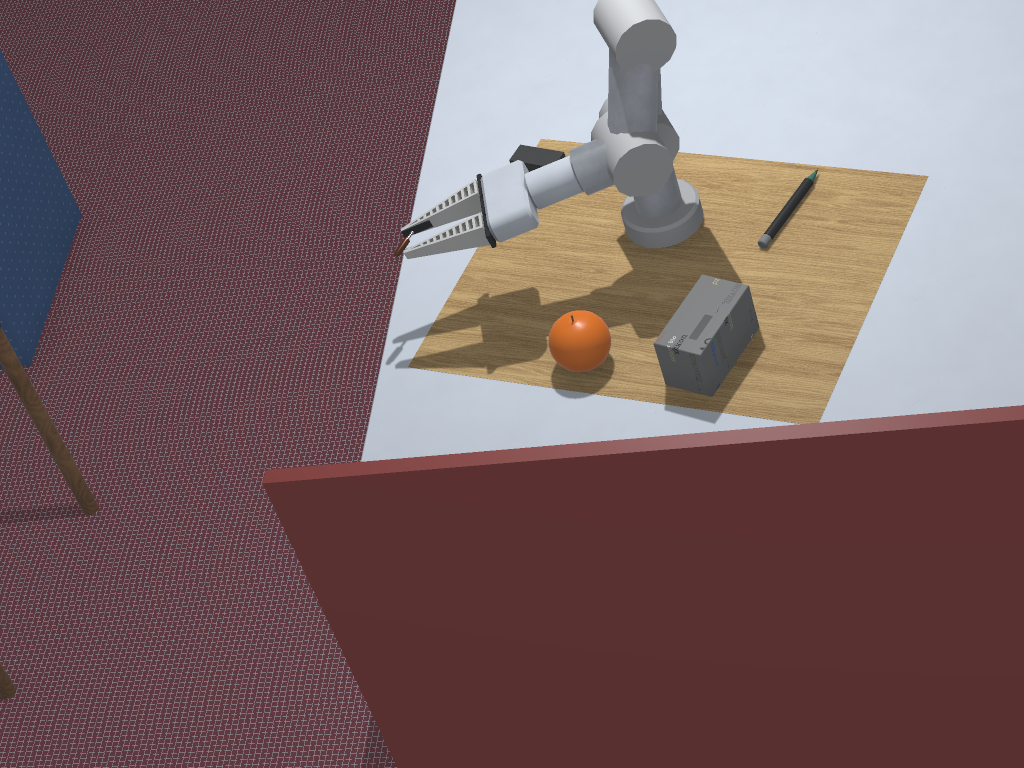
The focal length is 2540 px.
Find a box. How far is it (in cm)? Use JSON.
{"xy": [706, 335], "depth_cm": 299.7}
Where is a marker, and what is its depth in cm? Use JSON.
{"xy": [787, 211], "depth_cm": 320.4}
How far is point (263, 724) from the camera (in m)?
3.838
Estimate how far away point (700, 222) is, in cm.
323.7
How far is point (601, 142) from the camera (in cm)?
308.3
